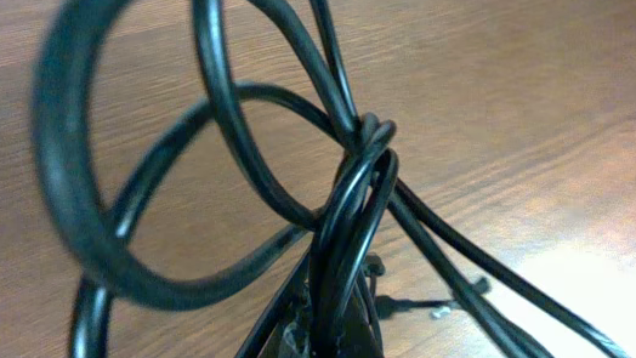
Measured from the camera, the spot at pixel (x=260, y=208) is 31.7 centimetres away.
Measured from the camera, the spot at pixel (x=22, y=78) is 31.9 centimetres away.
Measured from the camera, the spot at pixel (x=179, y=10) is 36.6 centimetres away.
Measured from the camera, the spot at pixel (x=3, y=10) is 33.6 centimetres away.
Measured from the camera, the spot at pixel (x=612, y=192) is 38.3 centimetres away.
Measured from the camera, the spot at pixel (x=27, y=119) is 31.0 centimetres away.
